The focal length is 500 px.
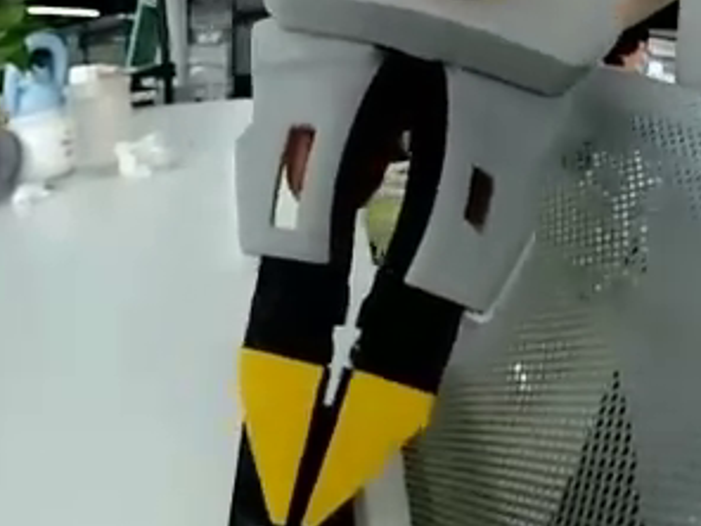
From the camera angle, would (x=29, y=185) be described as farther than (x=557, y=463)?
Yes

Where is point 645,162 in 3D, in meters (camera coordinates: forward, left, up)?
(0.185, -0.124, 0.050)

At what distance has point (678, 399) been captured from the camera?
0.452 ft

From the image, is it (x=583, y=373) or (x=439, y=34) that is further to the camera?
(x=583, y=373)

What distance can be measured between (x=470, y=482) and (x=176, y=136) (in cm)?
78.8

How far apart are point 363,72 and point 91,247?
0.316 metres

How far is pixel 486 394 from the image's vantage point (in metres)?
0.203

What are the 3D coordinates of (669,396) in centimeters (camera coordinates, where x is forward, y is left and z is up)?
(14.1, -10.9, -3.7)

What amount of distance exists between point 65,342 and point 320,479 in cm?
18.7

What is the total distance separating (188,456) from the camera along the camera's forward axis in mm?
170

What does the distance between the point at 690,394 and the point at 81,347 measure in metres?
0.272

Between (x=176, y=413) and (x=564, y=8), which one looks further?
(x=176, y=413)

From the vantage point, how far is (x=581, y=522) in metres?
0.142

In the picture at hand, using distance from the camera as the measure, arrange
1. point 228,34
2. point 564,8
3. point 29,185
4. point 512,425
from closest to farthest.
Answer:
point 564,8 → point 512,425 → point 29,185 → point 228,34

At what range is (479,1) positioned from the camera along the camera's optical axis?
0.308ft

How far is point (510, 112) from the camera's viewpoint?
0.117m

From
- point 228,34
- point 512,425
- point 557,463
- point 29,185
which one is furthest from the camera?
point 228,34

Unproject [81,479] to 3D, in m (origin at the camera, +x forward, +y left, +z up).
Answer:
(0.153, 0.100, -0.076)

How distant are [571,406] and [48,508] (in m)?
0.198

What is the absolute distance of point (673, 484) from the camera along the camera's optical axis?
12.4 centimetres

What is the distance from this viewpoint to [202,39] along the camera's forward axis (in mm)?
5444

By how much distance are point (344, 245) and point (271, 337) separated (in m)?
0.029

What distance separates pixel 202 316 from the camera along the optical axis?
26.4cm
